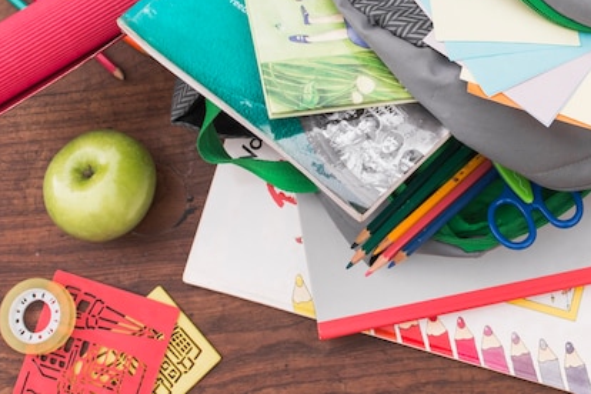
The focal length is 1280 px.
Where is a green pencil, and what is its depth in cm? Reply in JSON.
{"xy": [414, 200], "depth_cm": 83.4}
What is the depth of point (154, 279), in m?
0.90
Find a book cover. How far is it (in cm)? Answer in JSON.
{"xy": [481, 276], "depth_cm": 88.0}
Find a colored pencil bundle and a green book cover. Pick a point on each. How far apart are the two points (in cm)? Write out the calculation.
Colored pencil bundle: pixel (423, 206), depth ~ 83.4 cm
Green book cover: pixel (233, 76), depth ~ 79.2 cm
Difference in the image plane ~ 14.5 cm
Depth difference = 83.4 - 79.2 = 4.2 cm
Distance = sqrt(difference in the image plane**2 + depth difference**2) = sqrt(14.5**2 + 4.2**2) = 15.1 cm
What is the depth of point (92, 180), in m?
0.87
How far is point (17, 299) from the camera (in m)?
0.89
